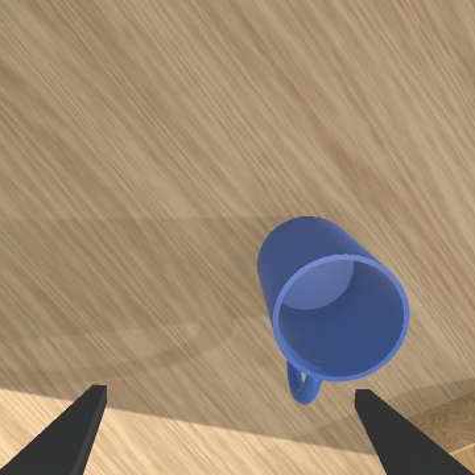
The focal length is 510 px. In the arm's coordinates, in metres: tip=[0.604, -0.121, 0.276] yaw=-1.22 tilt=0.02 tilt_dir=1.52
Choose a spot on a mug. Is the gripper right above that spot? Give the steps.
Mug: pixel (329, 305)
Spot straight below the gripper: (222, 246)
Gap right in the image: about 0.081 m
Gap up in the image: about -0.041 m
Image right, in the arm's axes = (cos(yaw), sin(yaw)) = (cos(-1.22), sin(-1.22)) = (0.344, -0.939)
Image up, in the arm's axes = (-sin(yaw), cos(yaw)) = (0.939, 0.344)
Move = gap right * image right + gap up * image up = 0.081 * (0.344, -0.939) + (-0.041) * (0.939, 0.344) = (-0.011, -0.090) m
Goal = tip + move = (0.604, -0.121) + (-0.011, -0.090) = (0.593, -0.211) m
Length of the move = sqrt((-0.011)^2 + (-0.090)^2) = 0.091 m
Lined up (within 0.02 m)? 0.091 >= 0.02, so no
